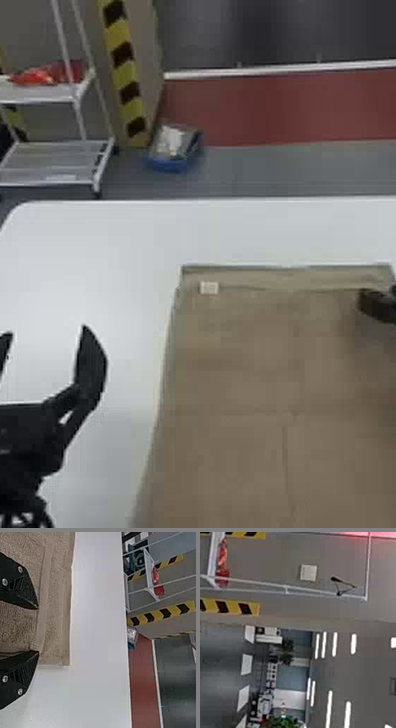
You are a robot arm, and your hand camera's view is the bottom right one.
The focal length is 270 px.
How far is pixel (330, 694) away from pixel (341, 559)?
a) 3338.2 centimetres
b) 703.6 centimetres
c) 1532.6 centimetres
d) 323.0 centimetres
b)
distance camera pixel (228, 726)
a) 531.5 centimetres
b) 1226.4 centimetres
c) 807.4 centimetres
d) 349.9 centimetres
a)
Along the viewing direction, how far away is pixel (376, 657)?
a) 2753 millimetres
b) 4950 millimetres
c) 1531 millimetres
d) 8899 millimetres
b)
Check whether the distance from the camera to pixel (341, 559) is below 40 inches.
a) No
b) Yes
a)
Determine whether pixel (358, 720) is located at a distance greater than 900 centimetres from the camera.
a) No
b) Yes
a)
